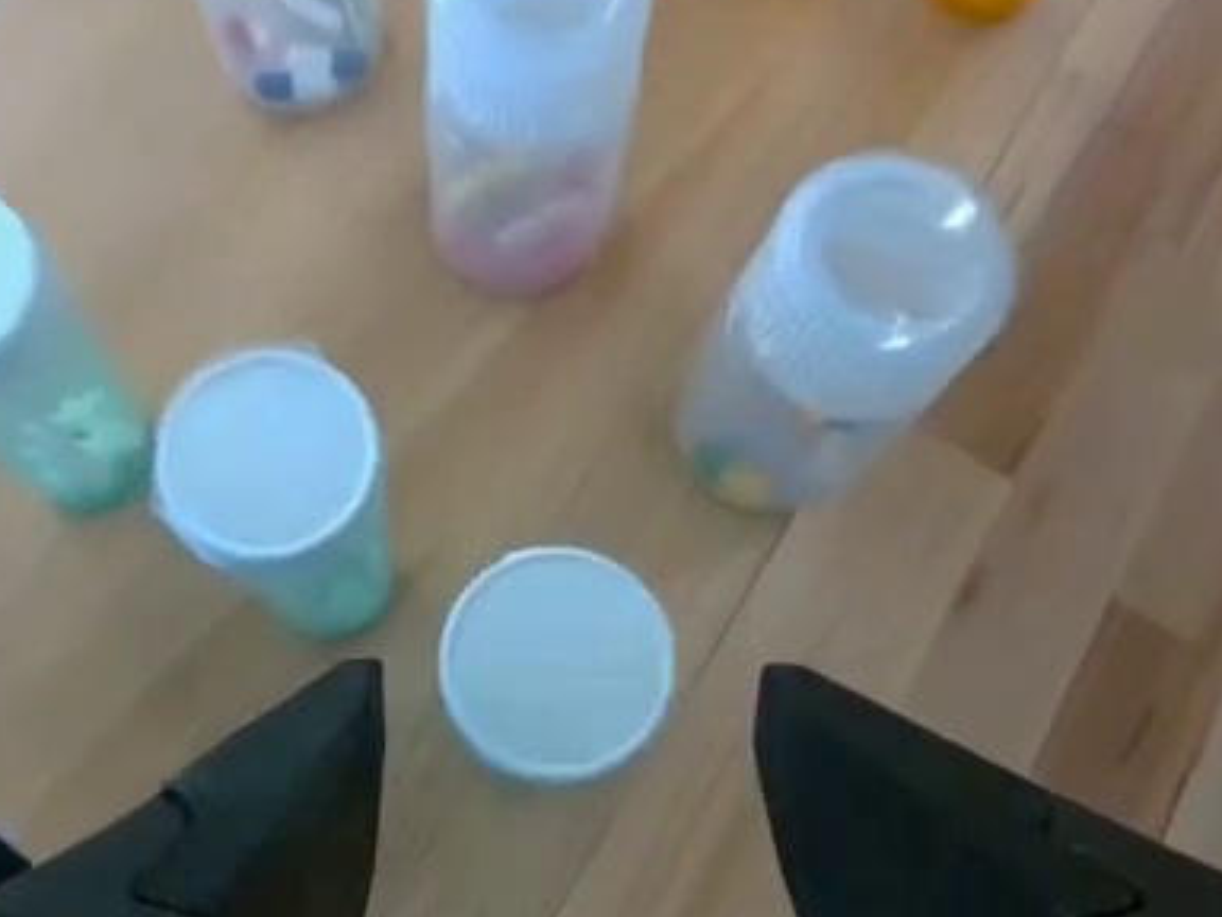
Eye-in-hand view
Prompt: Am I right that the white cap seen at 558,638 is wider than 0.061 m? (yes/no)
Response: No.

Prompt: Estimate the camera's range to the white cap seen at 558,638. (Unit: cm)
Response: Roughly 11.7 cm.

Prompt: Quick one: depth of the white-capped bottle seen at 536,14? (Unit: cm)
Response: Roughly 14.3 cm.

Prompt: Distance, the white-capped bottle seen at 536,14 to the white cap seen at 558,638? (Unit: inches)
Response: Roughly 3.5 in.

